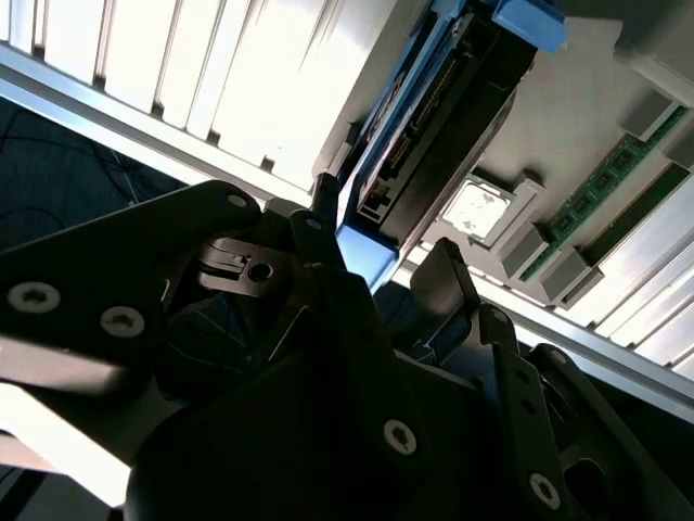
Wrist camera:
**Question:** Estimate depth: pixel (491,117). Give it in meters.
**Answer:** Roughly 0.116 m from the viewpoint.

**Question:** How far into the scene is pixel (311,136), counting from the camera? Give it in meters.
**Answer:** I'd say 0.280 m.

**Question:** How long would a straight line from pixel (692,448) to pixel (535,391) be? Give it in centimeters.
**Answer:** I get 188.6 cm.

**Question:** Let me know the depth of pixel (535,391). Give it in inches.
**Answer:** Its depth is about 3.6 in.

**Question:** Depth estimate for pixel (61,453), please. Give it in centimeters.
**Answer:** About 6.4 cm from the camera.

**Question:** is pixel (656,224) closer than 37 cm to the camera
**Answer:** yes

